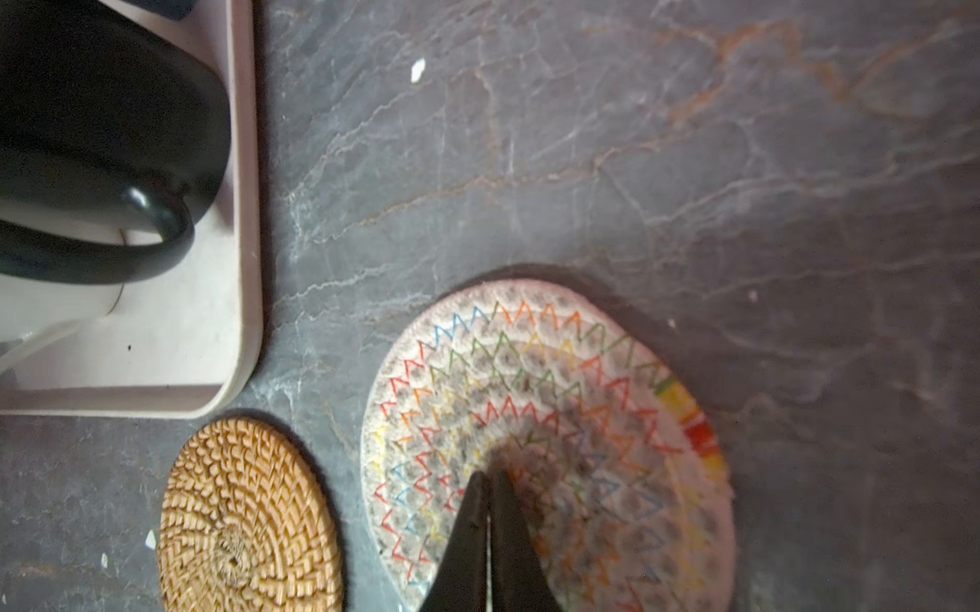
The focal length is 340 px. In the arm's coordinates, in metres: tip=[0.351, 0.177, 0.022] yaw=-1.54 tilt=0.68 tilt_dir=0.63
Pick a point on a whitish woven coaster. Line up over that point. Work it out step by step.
Whitish woven coaster: pixel (515, 381)
Spot straight below the gripper: (494, 477)
Gap right in the image ≈ 0.010 m
Gap up in the image ≈ 0.029 m
Image right, in the arm's axes = (cos(yaw), sin(yaw)) = (cos(-1.54), sin(-1.54)) = (0.031, -1.000)
Image up, in the arm's axes = (-sin(yaw), cos(yaw)) = (1.000, 0.031)
Move = gap right × image right + gap up × image up = 0.010 × (0.031, -1.000) + 0.029 × (1.000, 0.031) = (0.029, -0.009) m
Goal = tip + move = (0.351, 0.177) + (0.029, -0.009) = (0.380, 0.168) m
Length of the move = √(0.029² + (-0.009)²) = 0.030 m
Lined up before the move (within 0.02 m)? 0.030 ≥ 0.02, so no
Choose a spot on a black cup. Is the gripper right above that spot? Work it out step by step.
Black cup: pixel (114, 109)
Spot straight below the gripper: (494, 477)
Gap right in the image ≈ -0.120 m
Gap up in the image ≈ 0.113 m
Image right, in the arm's axes = (cos(yaw), sin(yaw)) = (cos(-1.54), sin(-1.54)) = (0.031, -1.000)
Image up, in the arm's axes = (-sin(yaw), cos(yaw)) = (1.000, 0.031)
Move = gap right × image right + gap up × image up = -0.120 × (0.031, -1.000) + 0.113 × (1.000, 0.031) = (0.109, 0.124) m
Goal = tip + move = (0.351, 0.177) + (0.109, 0.124) = (0.460, 0.301) m
Length of the move = √(0.109² + 0.124²) = 0.165 m
Lined up (within 0.02 m)? 0.165 ≥ 0.02, so no
